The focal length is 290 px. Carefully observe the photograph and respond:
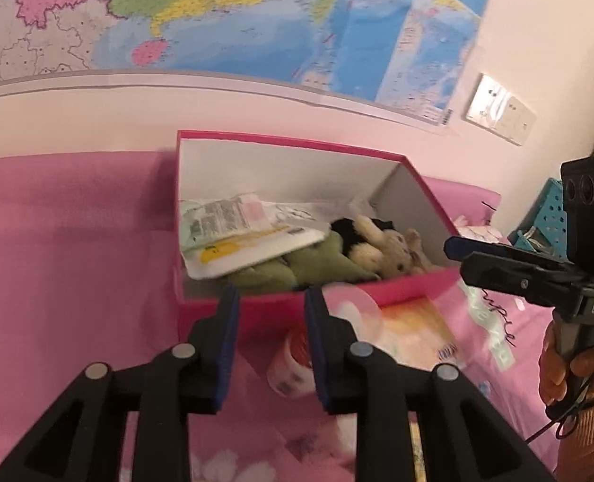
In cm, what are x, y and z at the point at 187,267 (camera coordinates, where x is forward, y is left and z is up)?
(23.8, 9.3, -2.3)

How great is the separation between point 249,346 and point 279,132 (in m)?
0.245

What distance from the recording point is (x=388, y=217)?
0.389 meters

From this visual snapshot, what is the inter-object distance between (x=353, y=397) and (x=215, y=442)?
16.9 centimetres

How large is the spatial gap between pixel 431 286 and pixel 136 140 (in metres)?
0.360

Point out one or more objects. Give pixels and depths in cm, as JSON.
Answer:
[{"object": "pink flowered bedsheet", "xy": [48, 285], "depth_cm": 20.5}]

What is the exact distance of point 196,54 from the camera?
241 millimetres

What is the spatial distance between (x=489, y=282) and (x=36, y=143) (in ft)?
1.590

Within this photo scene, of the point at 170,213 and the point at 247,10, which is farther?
the point at 170,213

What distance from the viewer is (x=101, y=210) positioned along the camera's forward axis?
27.8 centimetres

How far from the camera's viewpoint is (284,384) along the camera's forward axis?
20.3cm

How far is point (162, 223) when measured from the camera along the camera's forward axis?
302 mm

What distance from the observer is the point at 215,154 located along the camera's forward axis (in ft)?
0.895

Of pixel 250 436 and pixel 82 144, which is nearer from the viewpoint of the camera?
pixel 250 436

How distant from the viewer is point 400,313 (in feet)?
0.804

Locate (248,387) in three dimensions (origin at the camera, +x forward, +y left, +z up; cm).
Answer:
(21.5, 3.8, -12.0)

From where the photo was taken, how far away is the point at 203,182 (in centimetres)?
29.9
